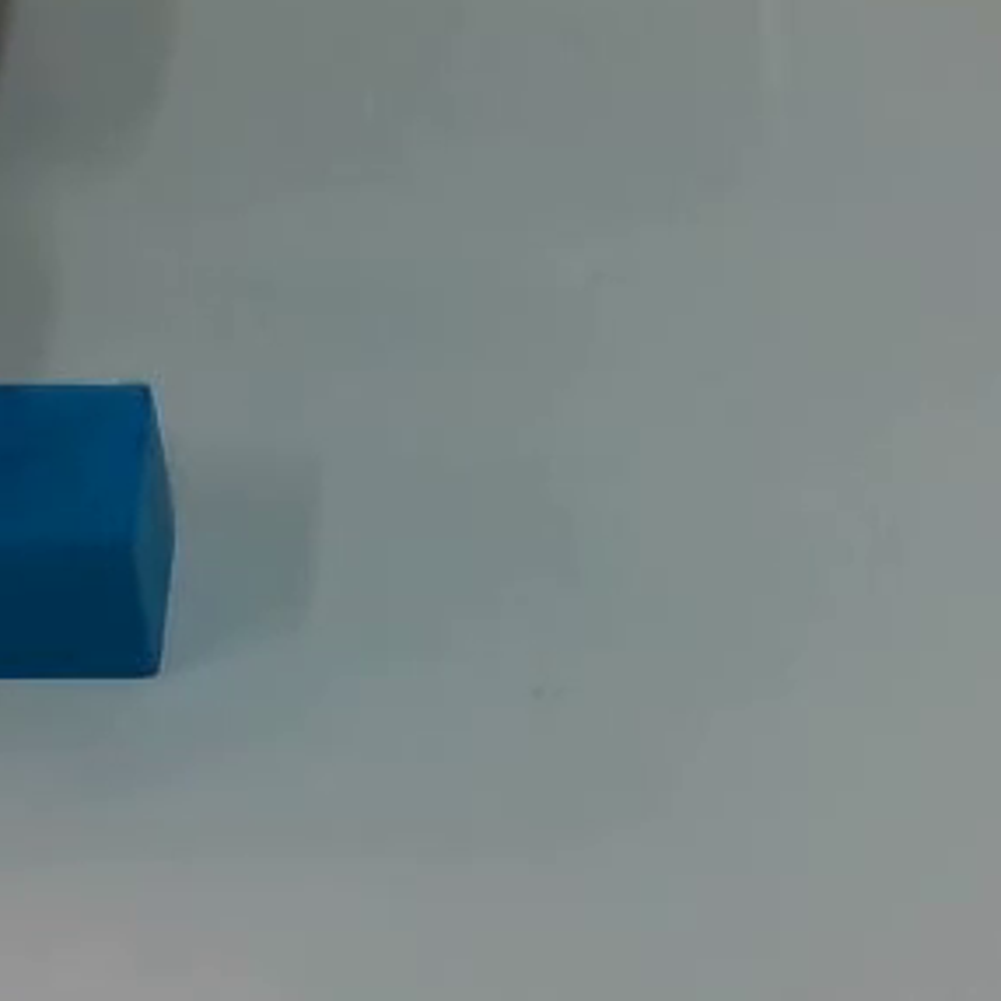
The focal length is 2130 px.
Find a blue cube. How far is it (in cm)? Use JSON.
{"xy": [47, 533], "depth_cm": 46.3}
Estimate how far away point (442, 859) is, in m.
0.47
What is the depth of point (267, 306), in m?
0.58
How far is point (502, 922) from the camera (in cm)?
45.7
